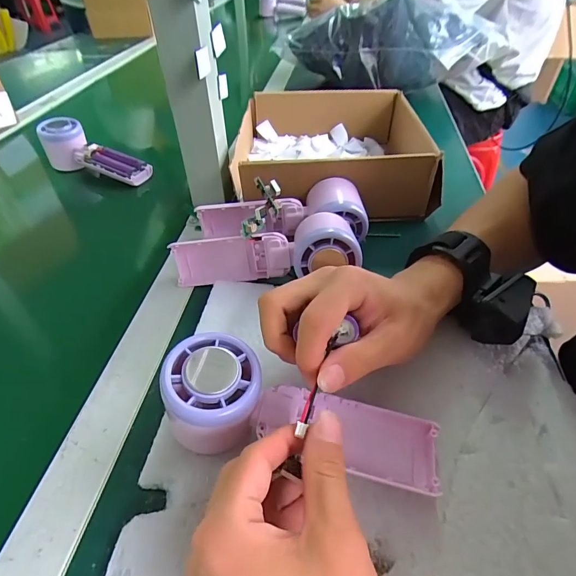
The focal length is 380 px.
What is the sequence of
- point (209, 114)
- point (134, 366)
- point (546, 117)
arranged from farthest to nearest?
point (546, 117) > point (209, 114) > point (134, 366)

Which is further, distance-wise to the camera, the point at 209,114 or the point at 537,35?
the point at 537,35

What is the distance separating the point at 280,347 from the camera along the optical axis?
8.82 inches

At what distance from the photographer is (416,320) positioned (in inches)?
9.11

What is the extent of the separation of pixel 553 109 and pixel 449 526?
2.708m

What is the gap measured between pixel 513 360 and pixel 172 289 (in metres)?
0.286

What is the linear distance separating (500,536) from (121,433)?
0.233m

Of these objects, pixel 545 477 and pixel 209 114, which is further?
pixel 209 114

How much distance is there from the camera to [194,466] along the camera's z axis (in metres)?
0.227

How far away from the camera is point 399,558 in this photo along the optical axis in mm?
198

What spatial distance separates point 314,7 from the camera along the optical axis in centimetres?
115.8

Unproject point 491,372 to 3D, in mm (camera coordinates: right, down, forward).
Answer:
(146, 61, 277)

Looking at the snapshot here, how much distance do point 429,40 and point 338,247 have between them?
0.464 meters

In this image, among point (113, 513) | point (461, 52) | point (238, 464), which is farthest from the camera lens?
point (461, 52)

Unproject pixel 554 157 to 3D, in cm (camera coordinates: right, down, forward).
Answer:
(20.1, -9.8, 29.5)

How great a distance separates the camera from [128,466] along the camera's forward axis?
240 mm

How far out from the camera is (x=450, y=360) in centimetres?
28.0

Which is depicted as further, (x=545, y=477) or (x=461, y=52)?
(x=461, y=52)

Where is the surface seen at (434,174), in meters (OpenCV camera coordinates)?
(0.145, -0.112, 0.384)

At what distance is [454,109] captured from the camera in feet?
4.003

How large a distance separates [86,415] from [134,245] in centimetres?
113.6

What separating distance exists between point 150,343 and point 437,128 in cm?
66.5

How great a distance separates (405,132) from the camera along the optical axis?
56.3 cm
